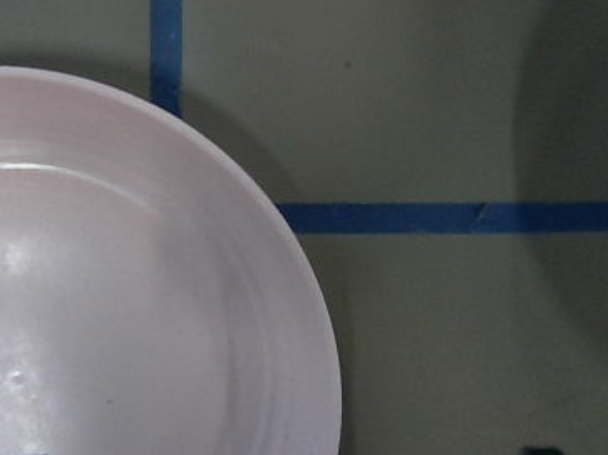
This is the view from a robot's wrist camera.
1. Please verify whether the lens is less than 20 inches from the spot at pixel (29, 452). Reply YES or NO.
YES
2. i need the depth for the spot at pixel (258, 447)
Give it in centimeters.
25.8
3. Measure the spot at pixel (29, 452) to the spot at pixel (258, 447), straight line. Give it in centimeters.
7.5
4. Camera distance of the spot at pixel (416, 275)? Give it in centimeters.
25.6
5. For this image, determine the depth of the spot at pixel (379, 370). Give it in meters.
0.260
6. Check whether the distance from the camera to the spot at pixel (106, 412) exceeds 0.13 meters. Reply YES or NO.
YES
